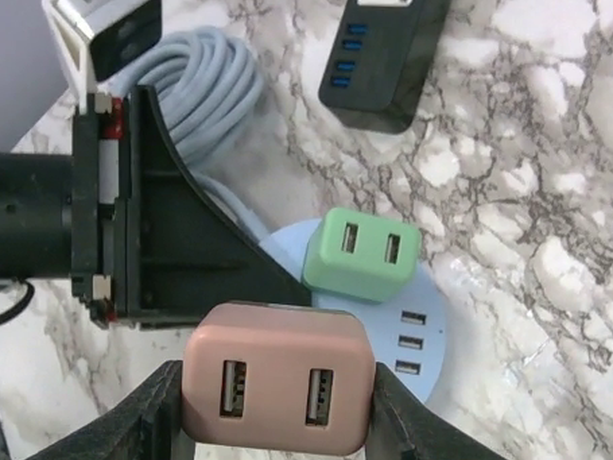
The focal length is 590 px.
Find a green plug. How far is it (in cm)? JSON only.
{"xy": [361, 255], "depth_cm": 23.3}
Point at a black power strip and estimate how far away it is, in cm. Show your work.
Position in the image: (381, 57)
Endpoints: (339, 29), (431, 59)
Apparent span = √((431 - 339)² + (59 - 29)²) = 97 px
True span ≈ 5.5 cm
Depth = focal length · true span / apparent span = 590 · 5.5 / 97 = 33.5 cm
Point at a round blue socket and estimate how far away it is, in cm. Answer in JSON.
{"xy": [404, 323], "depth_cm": 28.2}
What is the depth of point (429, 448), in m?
0.09
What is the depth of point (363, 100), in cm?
32.1
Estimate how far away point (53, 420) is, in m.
0.42
